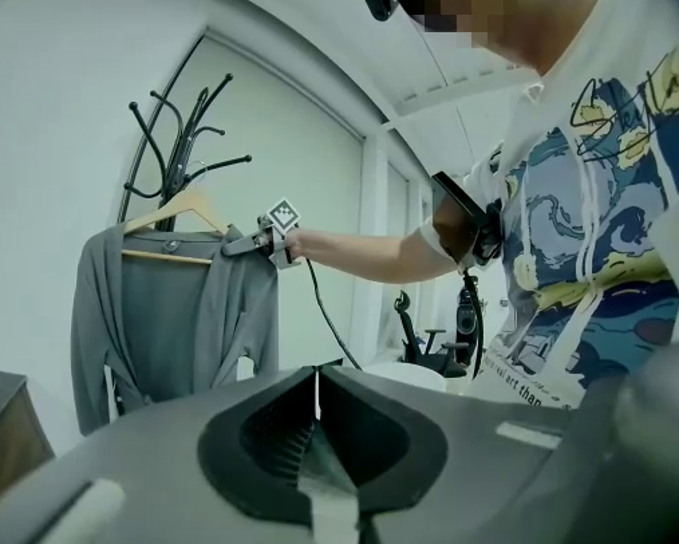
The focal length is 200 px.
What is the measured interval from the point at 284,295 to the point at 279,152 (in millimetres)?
946

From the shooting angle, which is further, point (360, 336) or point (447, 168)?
point (447, 168)

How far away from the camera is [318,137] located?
1.422 m

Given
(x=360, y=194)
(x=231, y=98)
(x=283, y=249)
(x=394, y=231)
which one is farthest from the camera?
(x=394, y=231)

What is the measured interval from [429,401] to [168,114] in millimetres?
1362

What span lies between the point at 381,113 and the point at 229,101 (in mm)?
1490

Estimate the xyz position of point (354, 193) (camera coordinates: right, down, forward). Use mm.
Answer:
(140, -711, 1770)

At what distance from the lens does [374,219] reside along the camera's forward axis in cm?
174.0

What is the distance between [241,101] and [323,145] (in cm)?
70.7

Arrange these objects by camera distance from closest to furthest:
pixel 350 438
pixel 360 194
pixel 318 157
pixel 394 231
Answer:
pixel 350 438 → pixel 318 157 → pixel 360 194 → pixel 394 231

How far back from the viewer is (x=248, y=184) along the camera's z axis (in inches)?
40.64

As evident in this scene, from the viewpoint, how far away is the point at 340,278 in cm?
165.4

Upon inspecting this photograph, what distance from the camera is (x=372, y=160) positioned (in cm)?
178.6

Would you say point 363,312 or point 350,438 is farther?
point 363,312

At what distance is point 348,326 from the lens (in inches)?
68.22

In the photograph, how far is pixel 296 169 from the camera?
128.6 centimetres

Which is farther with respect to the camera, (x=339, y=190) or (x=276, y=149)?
(x=339, y=190)

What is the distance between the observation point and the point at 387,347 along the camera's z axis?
7.760ft

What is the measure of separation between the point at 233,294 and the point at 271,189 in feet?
3.050

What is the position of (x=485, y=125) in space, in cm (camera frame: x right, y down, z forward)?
(163.7, -158.8, 169.4)

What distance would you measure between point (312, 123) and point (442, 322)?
3437 mm

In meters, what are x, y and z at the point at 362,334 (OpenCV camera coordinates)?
(0.195, 0.522, 1.659)

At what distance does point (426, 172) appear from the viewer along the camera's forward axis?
2.734 metres
